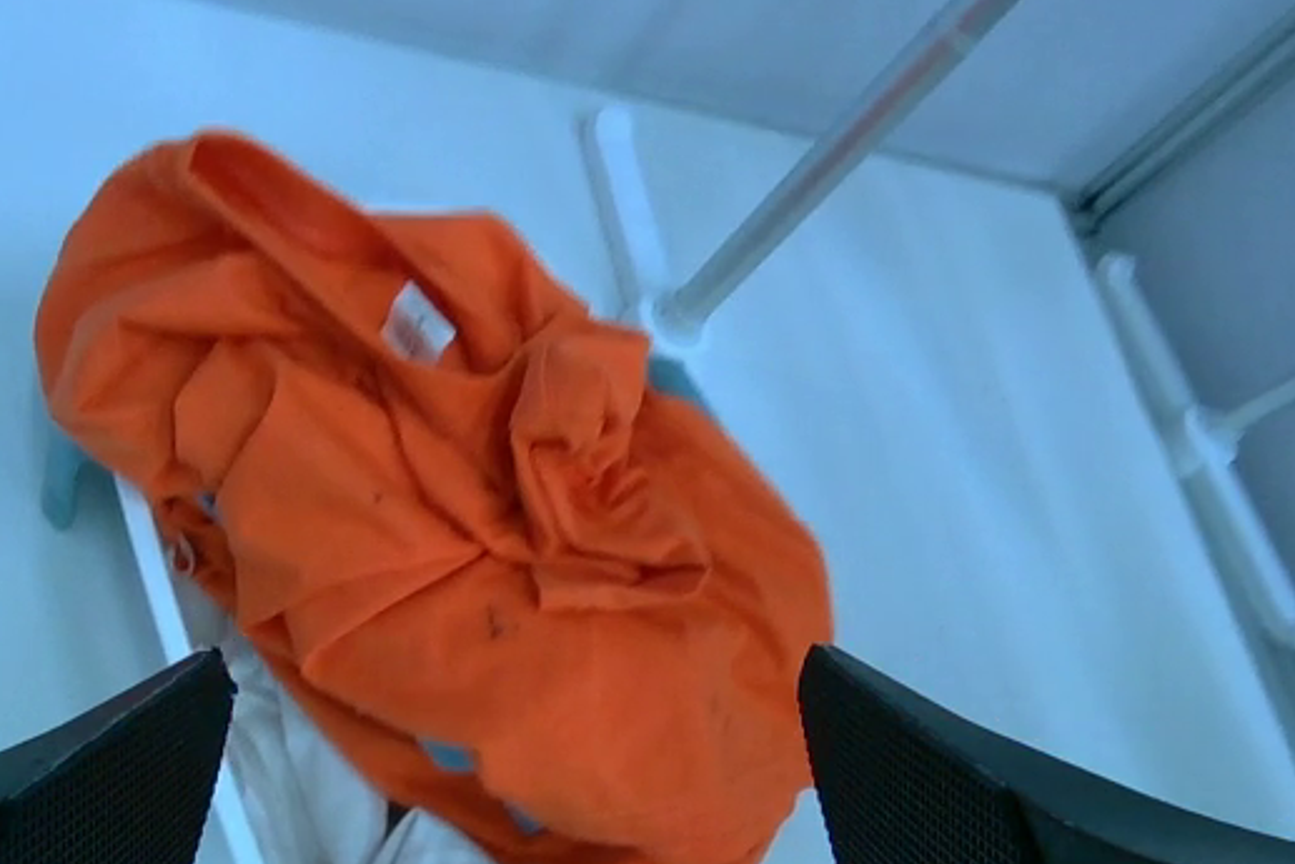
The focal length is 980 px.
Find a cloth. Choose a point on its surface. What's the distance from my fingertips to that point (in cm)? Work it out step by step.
Where the fingertips would meet: at (509, 665), depth ≈ 14.9 cm
Cloth: at (494, 552), depth ≈ 36.9 cm
Forward = object depth − fingertip depth = 36.9 − 14.9 = 22.0 cm
Right of the fingertips ≈ -0.8 cm
Down from the fingertips ≈ -1.6 cm
Distance = √(forward² + right² + down²) = √(22.0² + (-0.8)² + (-1.6)²) = 22.1 cm
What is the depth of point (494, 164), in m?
0.65
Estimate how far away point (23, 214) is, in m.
0.51
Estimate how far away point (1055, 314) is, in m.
0.81
